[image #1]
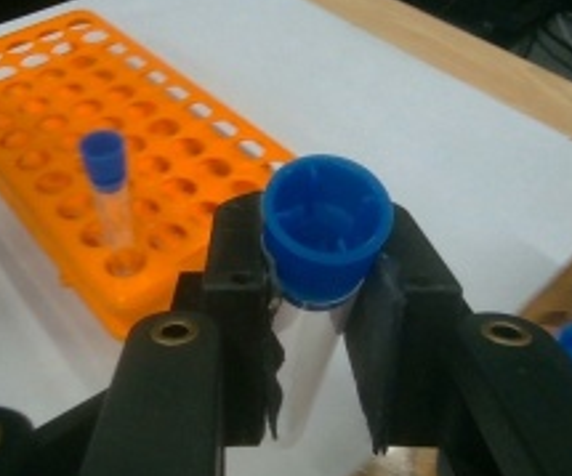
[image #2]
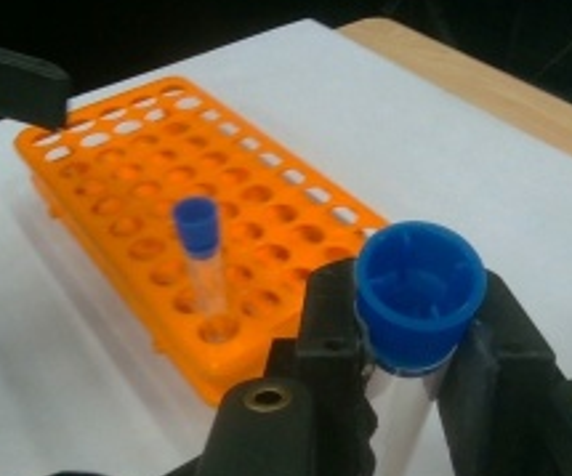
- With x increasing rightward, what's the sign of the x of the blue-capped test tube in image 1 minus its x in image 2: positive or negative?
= negative
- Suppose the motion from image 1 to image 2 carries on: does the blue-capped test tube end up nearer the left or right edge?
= right
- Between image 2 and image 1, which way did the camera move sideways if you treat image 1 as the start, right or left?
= left
